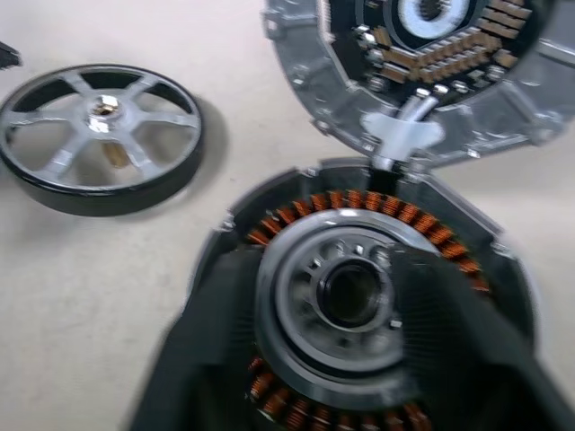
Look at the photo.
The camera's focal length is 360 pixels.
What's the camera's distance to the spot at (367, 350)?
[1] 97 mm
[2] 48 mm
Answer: 1
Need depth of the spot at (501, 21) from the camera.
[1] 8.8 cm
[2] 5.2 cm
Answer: 1
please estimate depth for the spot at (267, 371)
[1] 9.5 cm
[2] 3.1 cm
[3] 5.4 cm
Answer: 1
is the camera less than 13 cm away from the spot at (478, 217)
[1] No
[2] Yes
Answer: 2
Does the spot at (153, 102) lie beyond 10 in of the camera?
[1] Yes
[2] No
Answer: 2
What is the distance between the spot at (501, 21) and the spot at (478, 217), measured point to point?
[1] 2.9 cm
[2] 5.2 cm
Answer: 2
